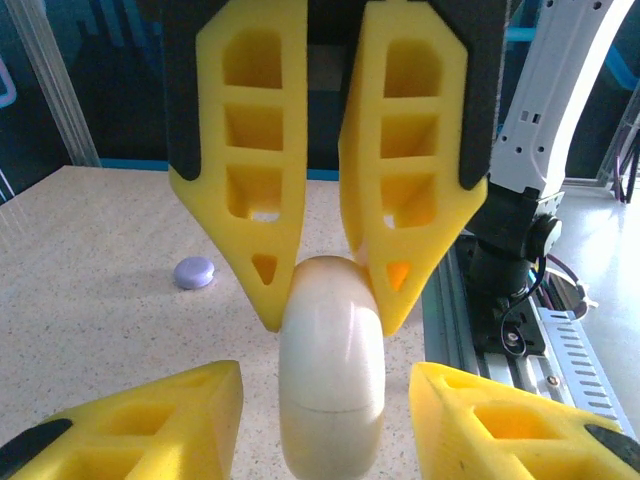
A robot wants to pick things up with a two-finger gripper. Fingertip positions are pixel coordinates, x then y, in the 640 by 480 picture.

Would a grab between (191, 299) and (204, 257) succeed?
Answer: Yes

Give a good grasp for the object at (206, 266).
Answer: [[167, 284], [222, 269]]

